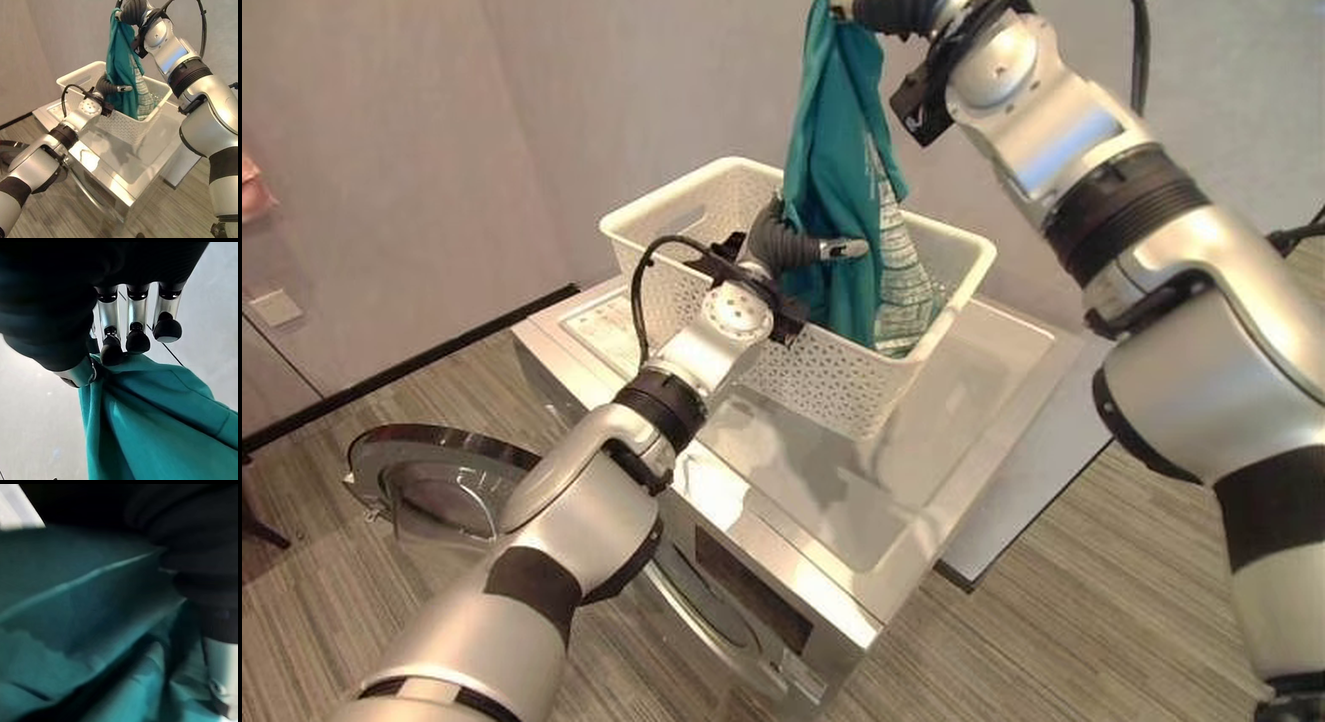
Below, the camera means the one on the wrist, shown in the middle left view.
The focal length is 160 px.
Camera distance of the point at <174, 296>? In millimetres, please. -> 116
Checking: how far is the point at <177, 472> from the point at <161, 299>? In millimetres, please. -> 111
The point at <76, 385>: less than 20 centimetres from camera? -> Yes.
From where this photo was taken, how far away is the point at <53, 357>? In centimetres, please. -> 6.8
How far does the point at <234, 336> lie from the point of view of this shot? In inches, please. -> 13.9
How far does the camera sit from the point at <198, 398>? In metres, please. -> 0.102
